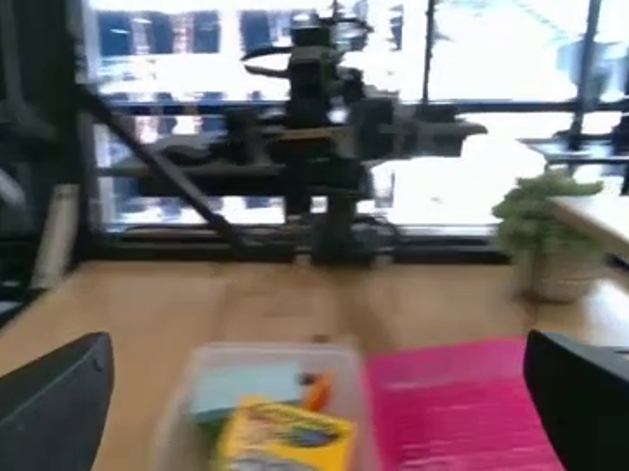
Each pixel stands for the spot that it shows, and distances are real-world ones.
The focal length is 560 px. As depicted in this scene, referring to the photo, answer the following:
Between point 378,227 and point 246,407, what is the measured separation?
0.501 meters

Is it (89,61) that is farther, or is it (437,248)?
(437,248)

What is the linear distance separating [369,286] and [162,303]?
25.4cm

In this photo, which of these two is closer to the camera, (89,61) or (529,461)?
(529,461)

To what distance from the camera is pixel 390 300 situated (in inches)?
26.09

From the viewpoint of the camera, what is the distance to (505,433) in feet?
1.328

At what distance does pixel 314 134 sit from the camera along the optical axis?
0.609 metres

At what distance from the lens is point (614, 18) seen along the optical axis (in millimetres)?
2696

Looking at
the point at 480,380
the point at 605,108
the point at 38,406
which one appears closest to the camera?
the point at 38,406

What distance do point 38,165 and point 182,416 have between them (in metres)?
0.588

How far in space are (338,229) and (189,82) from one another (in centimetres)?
288.0

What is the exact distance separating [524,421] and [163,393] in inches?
10.99

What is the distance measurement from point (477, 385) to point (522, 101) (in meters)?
2.846

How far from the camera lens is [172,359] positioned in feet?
1.659

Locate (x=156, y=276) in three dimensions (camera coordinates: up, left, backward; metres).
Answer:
(-0.054, 0.209, -0.728)

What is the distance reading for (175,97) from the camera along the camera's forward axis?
3399 mm

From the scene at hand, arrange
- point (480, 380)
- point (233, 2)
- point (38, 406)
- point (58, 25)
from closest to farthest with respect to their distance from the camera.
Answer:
1. point (38, 406)
2. point (480, 380)
3. point (58, 25)
4. point (233, 2)

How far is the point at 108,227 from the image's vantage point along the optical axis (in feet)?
2.646

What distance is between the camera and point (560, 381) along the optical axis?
3.85 inches

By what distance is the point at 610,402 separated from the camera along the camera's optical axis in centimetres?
8.6

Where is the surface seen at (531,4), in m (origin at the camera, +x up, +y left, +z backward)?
(1.145, -1.066, -2.915)

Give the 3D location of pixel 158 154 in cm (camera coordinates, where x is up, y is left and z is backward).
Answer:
(11.4, 22.2, -78.6)

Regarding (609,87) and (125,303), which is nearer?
(125,303)
